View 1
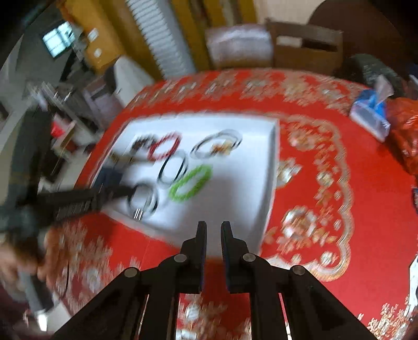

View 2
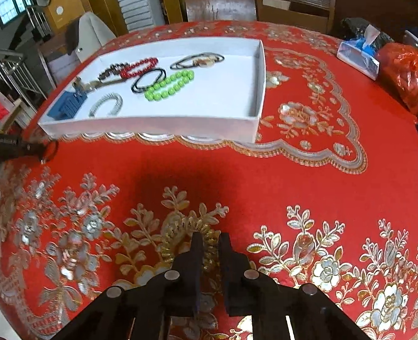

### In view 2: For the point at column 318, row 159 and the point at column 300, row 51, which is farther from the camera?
The point at column 300, row 51 lies farther out.

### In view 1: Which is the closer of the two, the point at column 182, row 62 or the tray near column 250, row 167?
That would be the tray near column 250, row 167.

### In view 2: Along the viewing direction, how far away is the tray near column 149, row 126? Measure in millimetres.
The tray near column 149, row 126 sits about 183 mm away.

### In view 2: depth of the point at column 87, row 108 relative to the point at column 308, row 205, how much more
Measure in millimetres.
107 mm farther.

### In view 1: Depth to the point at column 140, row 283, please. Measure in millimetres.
About 61 mm from the camera.

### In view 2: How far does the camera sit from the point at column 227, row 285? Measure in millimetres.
About 67 mm.

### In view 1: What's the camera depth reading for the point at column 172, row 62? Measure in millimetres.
Looks like 831 mm.

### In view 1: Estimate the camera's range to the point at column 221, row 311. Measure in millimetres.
The point at column 221, row 311 sits about 154 mm away.

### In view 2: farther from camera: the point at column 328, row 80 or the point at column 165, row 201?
The point at column 328, row 80.

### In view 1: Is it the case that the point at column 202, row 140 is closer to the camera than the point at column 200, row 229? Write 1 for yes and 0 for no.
0

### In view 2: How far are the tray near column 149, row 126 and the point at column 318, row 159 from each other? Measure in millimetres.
I'd say 171 mm.

